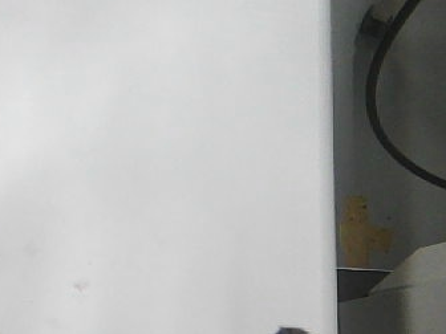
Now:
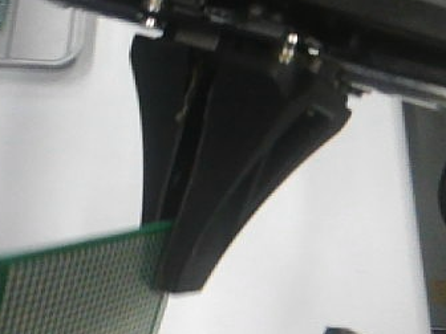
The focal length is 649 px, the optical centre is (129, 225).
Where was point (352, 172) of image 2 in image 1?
[264, 42]
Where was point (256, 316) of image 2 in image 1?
[152, 181]
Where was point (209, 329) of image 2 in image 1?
[101, 192]
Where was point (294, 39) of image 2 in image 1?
out of view
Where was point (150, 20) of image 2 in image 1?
out of view
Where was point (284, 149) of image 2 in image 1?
moved
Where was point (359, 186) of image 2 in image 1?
[270, 55]
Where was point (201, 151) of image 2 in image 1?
out of view
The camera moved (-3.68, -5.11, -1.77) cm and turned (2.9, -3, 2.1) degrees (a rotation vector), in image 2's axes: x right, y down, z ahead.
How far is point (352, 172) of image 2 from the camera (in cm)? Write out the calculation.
In image 1: (264, 42)
Lens distortion: small
Without the rotation = (264, 42) rotated by (-2.9, 3, -2.1) degrees = (292, 70)
Parallax in y = 70 - 172 = -102 px
Pixels from centre = 70 - 225 = -155 px
Depth = (focal length * move down - pixels from centre * move ahead) / parallax = (649 * (-5.11) - (-155) * (-1.77)) / (-102) = (-3316.39 - 274.35) / (-102) = -3590.74 / (-102) = 35.2 cm
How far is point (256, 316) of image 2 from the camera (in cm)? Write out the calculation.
In image 1: (152, 181)
Lens distortion: small
Without the rotation = (152, 181) rotated by (-2.9, 3, -2.1) degrees = (185, 212)
Parallax in y = 212 - 316 = -104 px
Pixels from centre = 212 - 225 = -13 px
Depth = (focal length * move down - pixels from centre * move ahead) / parallax = (649 * (-5.11) - (-13) * (-1.77)) / (-104) = (-3316.39 - 23.01) / (-104) = -3339.4 / (-104) = 32.1 cm
